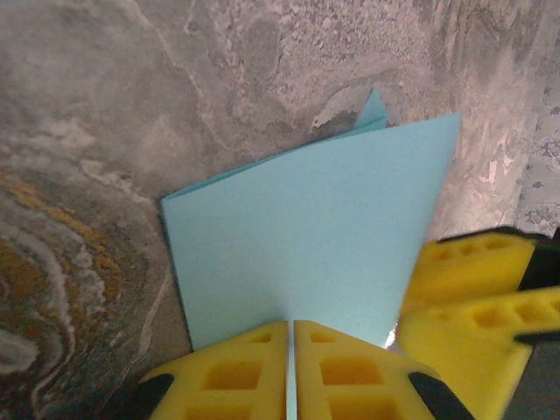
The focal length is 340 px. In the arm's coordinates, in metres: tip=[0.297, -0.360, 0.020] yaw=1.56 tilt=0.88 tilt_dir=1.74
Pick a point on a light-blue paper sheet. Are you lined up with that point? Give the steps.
Light-blue paper sheet: at (310, 232)
Spot straight below the gripper: (275, 331)
Gap right in the image ~ 0.009 m
Gap up in the image ~ 0.028 m
Image right, in the arm's axes = (cos(yaw), sin(yaw)) = (cos(1.56), sin(1.56)) = (0.011, 1.000)
Image up, in the arm's axes = (-sin(yaw), cos(yaw)) = (-1.000, 0.011)
Move = gap right * image right + gap up * image up = 0.009 * (0.011, 1.000) + 0.028 * (-1.000, 0.011) = (-0.028, 0.009) m
Goal = tip + move = (0.297, -0.360) + (-0.028, 0.009) = (0.269, -0.351) m
Distance to move = sqrt((-0.028)**2 + 0.009**2) = 0.029 m
Lined up (within 0.02 m)? 0.029 >= 0.02, so no
